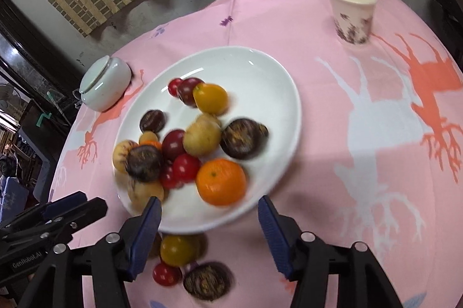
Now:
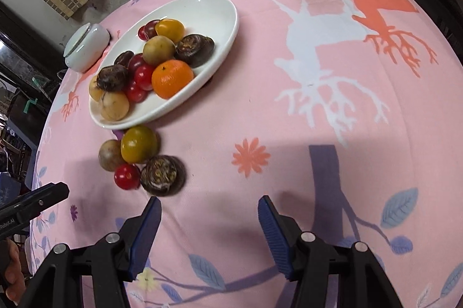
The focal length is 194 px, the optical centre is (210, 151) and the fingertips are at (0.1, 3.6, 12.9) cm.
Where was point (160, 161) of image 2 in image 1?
[207, 274]
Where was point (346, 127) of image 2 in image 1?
[387, 250]
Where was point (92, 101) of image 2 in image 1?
[116, 172]
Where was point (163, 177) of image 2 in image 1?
[210, 288]
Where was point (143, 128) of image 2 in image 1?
[187, 238]
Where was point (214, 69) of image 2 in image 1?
[270, 178]
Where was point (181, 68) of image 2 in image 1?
[233, 174]
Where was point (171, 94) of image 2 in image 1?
[220, 204]
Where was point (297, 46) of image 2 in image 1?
[358, 149]
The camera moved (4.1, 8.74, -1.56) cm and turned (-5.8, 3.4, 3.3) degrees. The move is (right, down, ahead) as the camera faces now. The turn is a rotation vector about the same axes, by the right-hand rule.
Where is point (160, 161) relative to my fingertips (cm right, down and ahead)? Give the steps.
Same point in image 1: (207, 274)
Lens distortion: too large to triangulate
Depth by eye: about 17.7 cm
Right of the camera: about -4.7 cm
Down from the camera: about 1.0 cm
Offset = (right, down, depth) - fingertips = (-4.7, 1.0, 17.7) - (0.1, 3.6, 12.9) = (-4.8, -2.6, 4.8) cm
Between the fingers? no
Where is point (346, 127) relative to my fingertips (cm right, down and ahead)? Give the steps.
Same point in image 1: (387, 250)
Lens distortion: too large to triangulate
Depth by eye: about 13.2 cm
Right of the camera: about 11.3 cm
Down from the camera: about -1.9 cm
Offset = (right, down, depth) - fingertips = (11.3, -1.9, 13.2) - (0.1, 3.6, 12.9) = (11.2, -5.5, 0.3) cm
Between the fingers? no
